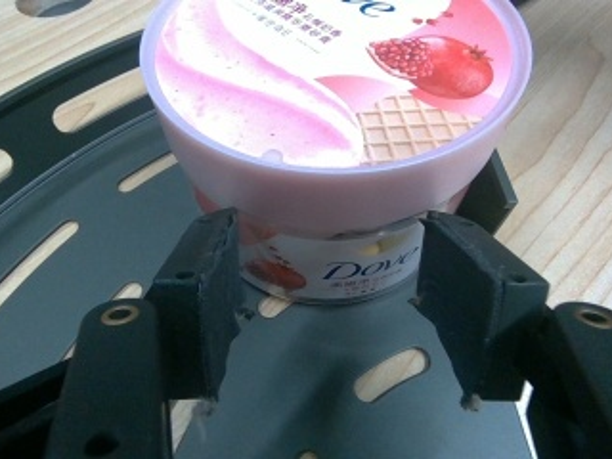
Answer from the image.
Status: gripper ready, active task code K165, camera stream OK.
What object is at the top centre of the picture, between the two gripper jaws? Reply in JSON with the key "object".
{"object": "tub with a printed lid"}
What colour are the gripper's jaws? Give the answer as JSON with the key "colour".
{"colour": "black"}
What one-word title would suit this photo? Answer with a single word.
Grasping
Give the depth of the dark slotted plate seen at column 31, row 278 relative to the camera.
roughly 14.9cm
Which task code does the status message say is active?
The active task code is K165.
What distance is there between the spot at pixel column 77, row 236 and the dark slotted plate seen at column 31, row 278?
roughly 2.2cm
